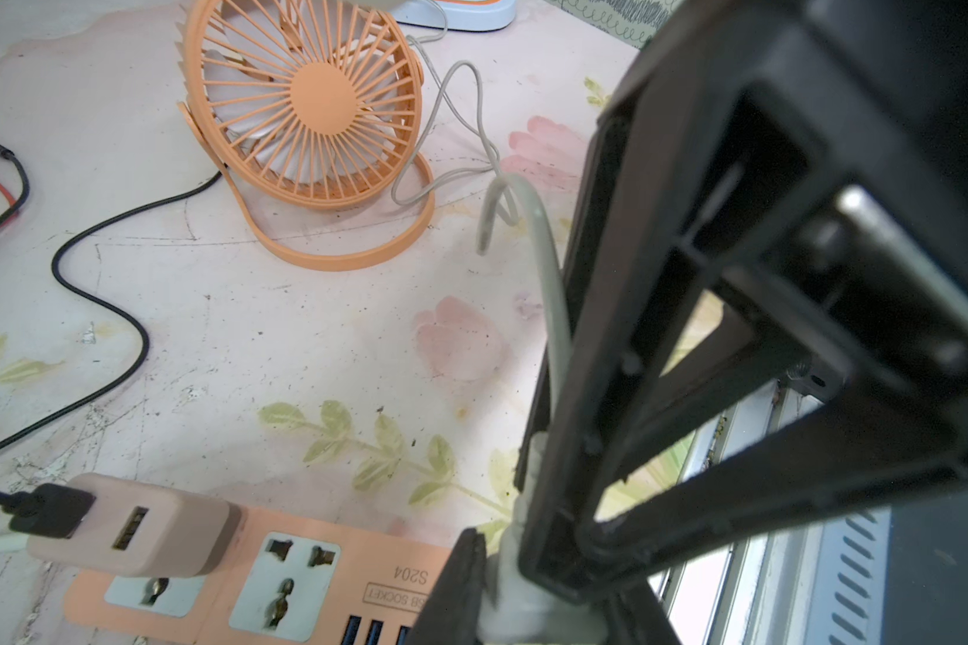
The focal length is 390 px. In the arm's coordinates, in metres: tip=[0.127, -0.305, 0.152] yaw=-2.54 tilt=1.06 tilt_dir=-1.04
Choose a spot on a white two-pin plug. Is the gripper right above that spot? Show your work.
White two-pin plug: pixel (526, 611)
Going straight down, the gripper lands at: (539, 549)
Error right in the picture ≈ -0.005 m
Error up in the picture ≈ -0.011 m
Picture right, in the arm's axes = (cos(yaw), sin(yaw)) = (cos(-2.54), sin(-2.54)) = (-0.824, -0.566)
Picture up, in the arm's axes = (-sin(yaw), cos(yaw)) = (0.566, -0.824)
Move = error right · picture right + error up · picture up = -0.005 · (-0.824, -0.566) + (-0.011) · (0.566, -0.824) = (-0.002, 0.012) m
Target = tip + move = (0.127, -0.305) + (-0.002, 0.012) = (0.125, -0.293) m
Length of the move = √((-0.002)² + 0.012²) = 0.012 m
Lined up (within 0.02 m)? 0.012 < 0.02, so yes
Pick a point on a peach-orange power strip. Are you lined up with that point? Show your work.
Peach-orange power strip: pixel (355, 556)
Going straight down, the gripper lands at: (539, 549)
Error right in the picture ≈ -0.071 m
Error up in the picture ≈ 0.008 m
Picture right, in the arm's axes = (cos(yaw), sin(yaw)) = (cos(-2.54), sin(-2.54)) = (-0.824, -0.566)
Picture up, in the arm's axes = (-sin(yaw), cos(yaw)) = (0.566, -0.824)
Move = error right · picture right + error up · picture up = -0.071 · (-0.824, -0.566) + 0.008 · (0.566, -0.824) = (0.063, 0.034) m
Target = tip + move = (0.127, -0.305) + (0.063, 0.034) = (0.190, -0.271) m
Length of the move = √(0.063² + 0.034²) = 0.072 m
Lined up (within 0.02 m)? 0.072 ≥ 0.02, so no
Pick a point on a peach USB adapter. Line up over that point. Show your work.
Peach USB adapter: pixel (137, 525)
Going straight down, the gripper lands at: (539, 549)
Error right in the picture ≈ -0.134 m
Error up in the picture ≈ 0.012 m
Picture right, in the arm's axes = (cos(yaw), sin(yaw)) = (cos(-2.54), sin(-2.54)) = (-0.824, -0.566)
Picture up, in the arm's axes = (-sin(yaw), cos(yaw)) = (0.566, -0.824)
Move = error right · picture right + error up · picture up = -0.134 · (-0.824, -0.566) + 0.012 · (0.566, -0.824) = (0.117, 0.066) m
Target = tip + move = (0.127, -0.305) + (0.117, 0.066) = (0.244, -0.239) m
Length of the move = √(0.117² + 0.066²) = 0.134 m
Lined up before the move (within 0.02 m)? 0.134 ≥ 0.02, so no
